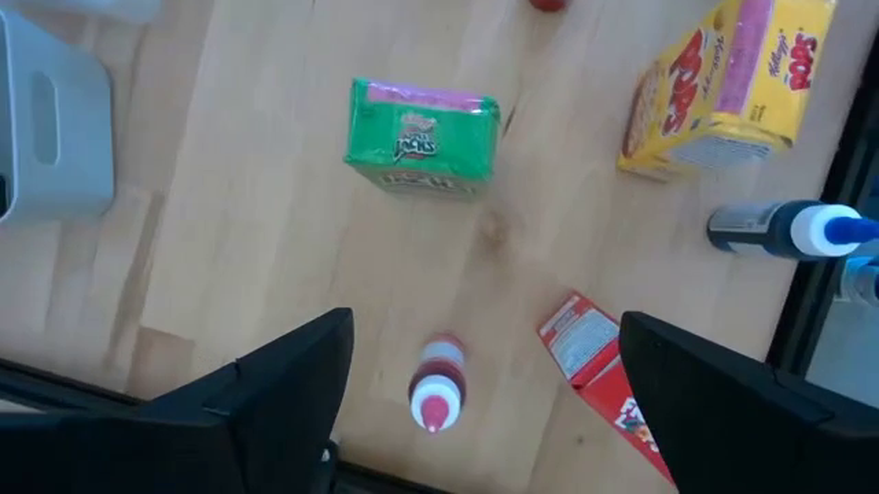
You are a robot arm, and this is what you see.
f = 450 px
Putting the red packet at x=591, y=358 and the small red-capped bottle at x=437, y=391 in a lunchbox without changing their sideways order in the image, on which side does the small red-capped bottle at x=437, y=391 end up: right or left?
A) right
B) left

B

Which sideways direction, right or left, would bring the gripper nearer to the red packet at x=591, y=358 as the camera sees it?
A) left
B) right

B

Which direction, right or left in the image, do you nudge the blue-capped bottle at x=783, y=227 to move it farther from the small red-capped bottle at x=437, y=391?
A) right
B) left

A

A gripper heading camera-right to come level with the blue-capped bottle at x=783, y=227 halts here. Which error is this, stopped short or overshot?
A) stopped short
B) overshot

A

